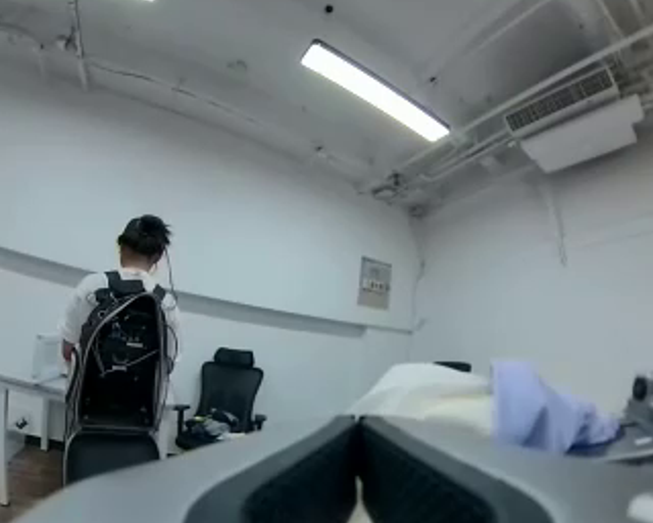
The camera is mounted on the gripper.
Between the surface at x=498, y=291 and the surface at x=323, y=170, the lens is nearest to the surface at x=498, y=291.
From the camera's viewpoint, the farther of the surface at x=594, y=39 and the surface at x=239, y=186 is the surface at x=239, y=186.
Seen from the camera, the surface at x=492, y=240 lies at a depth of 9.8ft.
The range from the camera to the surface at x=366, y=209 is 11.9ft.
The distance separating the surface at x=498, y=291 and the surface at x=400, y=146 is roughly 6.1ft.
